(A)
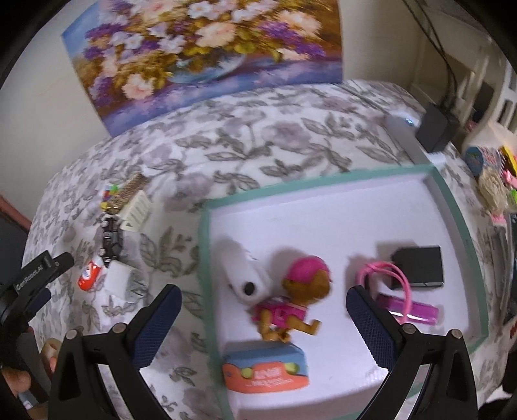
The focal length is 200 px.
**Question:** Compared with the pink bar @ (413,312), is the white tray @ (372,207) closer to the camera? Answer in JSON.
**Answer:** {"answer": false}

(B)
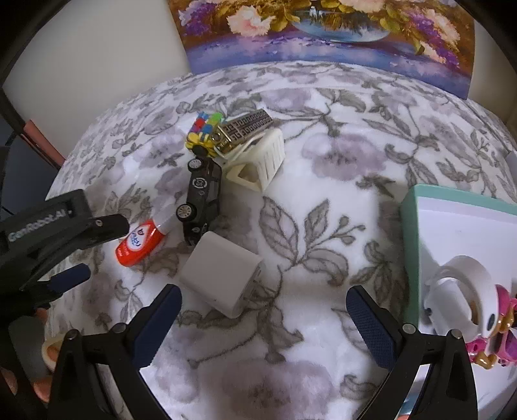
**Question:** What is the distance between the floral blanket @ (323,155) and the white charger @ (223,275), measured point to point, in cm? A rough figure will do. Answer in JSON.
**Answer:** {"answer_cm": 13}

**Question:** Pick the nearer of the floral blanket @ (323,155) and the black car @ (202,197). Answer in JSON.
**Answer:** {"answer": "black car"}

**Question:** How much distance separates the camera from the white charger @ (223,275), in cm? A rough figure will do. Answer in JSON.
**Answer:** {"answer_cm": 11}

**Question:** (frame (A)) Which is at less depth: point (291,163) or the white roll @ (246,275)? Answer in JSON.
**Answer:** {"answer": "white roll @ (246,275)"}

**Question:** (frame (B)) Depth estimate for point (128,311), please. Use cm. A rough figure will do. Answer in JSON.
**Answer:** {"answer_cm": 14}

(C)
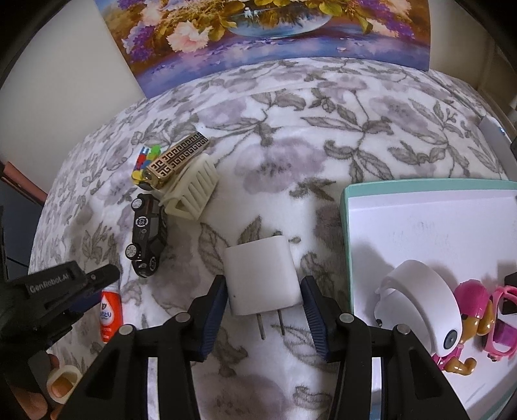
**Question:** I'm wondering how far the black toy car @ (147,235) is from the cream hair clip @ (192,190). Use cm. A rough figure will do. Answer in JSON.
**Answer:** {"answer_cm": 5}

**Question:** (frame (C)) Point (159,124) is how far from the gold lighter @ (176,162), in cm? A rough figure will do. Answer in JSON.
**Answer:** {"answer_cm": 16}

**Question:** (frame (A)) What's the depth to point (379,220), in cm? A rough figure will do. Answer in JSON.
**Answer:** {"answer_cm": 19}

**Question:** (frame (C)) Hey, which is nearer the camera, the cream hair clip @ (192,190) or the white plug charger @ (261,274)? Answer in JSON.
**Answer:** {"answer": "white plug charger"}

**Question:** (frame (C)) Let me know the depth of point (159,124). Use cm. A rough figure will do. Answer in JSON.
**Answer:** {"answer_cm": 24}

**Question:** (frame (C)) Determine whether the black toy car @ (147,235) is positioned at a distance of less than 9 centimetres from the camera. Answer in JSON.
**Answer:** {"answer": false}

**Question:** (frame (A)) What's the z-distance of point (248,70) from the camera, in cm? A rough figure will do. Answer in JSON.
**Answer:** {"answer_cm": 30}

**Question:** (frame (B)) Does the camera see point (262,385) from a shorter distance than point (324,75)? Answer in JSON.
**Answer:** {"answer": true}

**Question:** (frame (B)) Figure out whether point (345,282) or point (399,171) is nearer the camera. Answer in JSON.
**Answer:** {"answer": "point (345,282)"}

